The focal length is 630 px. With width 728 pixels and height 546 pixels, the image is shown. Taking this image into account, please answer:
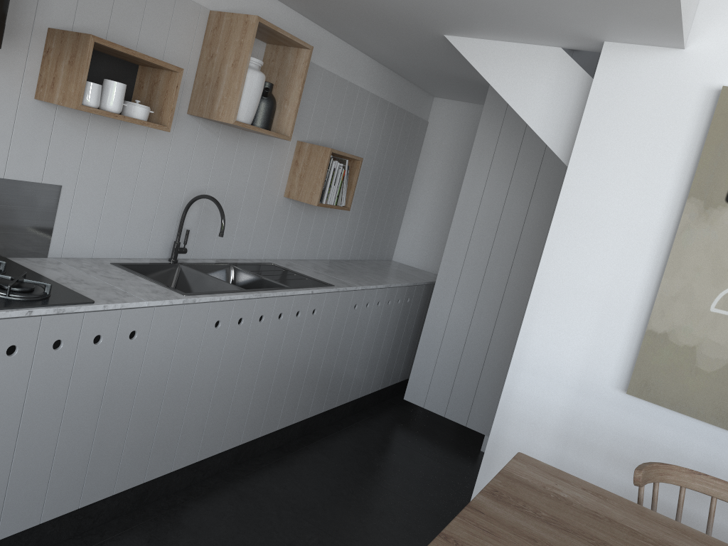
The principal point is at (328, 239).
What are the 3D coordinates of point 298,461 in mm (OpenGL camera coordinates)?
(-146, -1157, -3269)

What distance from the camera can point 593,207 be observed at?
2.60 m

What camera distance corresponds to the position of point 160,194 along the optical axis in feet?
9.65

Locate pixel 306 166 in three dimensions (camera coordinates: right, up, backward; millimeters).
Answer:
(-129, 431, -3696)

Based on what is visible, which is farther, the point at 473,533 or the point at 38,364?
the point at 38,364

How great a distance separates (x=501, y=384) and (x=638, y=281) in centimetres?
165

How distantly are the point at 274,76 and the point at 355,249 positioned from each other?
1.80 meters

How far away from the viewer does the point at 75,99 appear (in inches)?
85.8

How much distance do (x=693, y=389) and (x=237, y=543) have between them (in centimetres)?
184

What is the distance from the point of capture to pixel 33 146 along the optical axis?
7.71ft

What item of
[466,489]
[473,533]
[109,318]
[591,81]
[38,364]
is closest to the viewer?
[473,533]

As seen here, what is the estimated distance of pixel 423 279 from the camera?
466 centimetres

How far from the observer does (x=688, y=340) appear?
2.36 m

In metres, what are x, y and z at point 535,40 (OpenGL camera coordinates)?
(0.93, 0.90, -2.83)

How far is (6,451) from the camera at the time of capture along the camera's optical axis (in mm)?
1927

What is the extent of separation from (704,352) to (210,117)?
7.33 ft

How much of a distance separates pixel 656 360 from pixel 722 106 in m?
0.98

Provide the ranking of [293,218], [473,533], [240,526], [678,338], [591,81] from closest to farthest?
[473,533] < [678,338] < [240,526] < [591,81] < [293,218]

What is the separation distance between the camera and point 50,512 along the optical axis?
214 centimetres

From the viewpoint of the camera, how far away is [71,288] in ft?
7.15

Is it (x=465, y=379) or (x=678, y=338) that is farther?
(x=465, y=379)

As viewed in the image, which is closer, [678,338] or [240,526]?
[678,338]

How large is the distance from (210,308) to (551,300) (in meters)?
1.44
